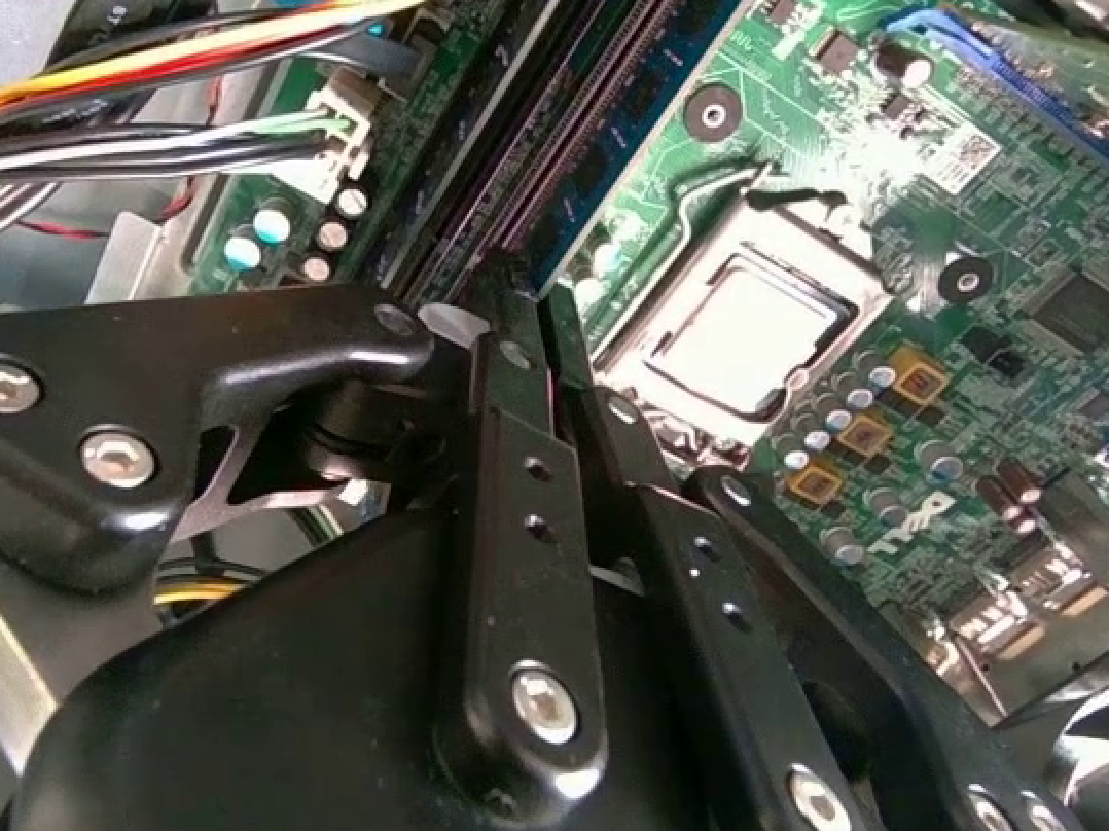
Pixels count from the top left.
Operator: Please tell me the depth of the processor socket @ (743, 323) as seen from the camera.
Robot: 7.4 inches
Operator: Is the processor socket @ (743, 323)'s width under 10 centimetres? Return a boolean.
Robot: true
